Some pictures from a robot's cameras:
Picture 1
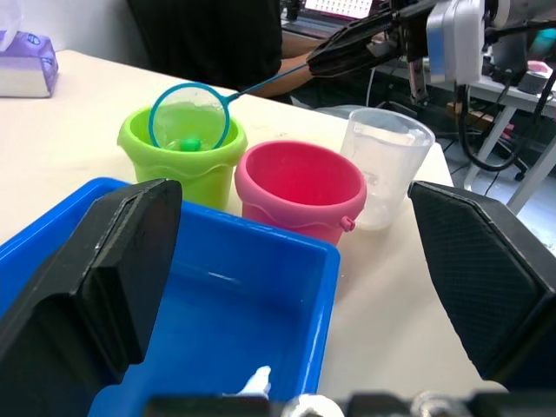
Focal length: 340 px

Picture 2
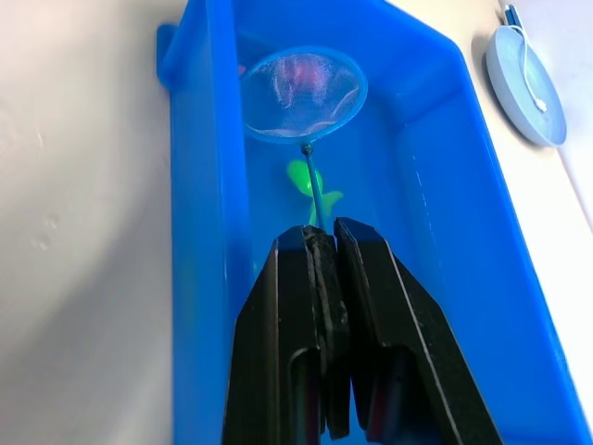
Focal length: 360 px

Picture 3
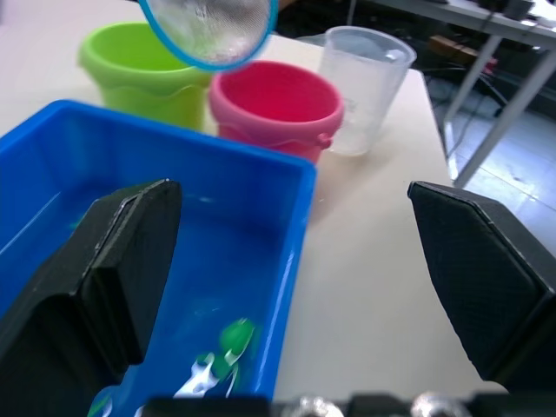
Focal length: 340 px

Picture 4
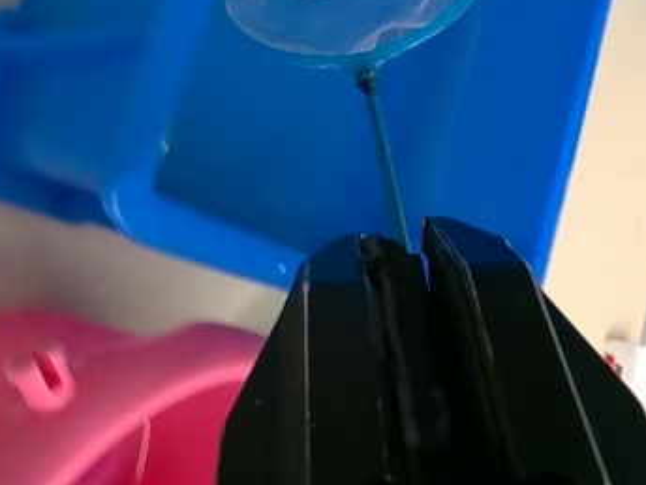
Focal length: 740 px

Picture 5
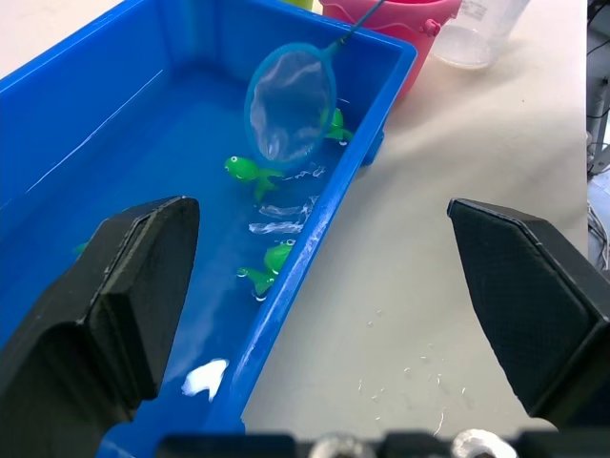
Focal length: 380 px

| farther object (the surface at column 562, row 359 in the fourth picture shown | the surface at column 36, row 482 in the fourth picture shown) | The surface at column 36, row 482 in the fourth picture shown. |
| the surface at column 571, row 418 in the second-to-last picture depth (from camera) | 6.0 cm. |
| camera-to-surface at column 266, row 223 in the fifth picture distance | 23.5 cm. |
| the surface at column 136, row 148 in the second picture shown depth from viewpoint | 18.1 cm. |
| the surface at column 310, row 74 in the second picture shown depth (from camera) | 18.7 cm. |
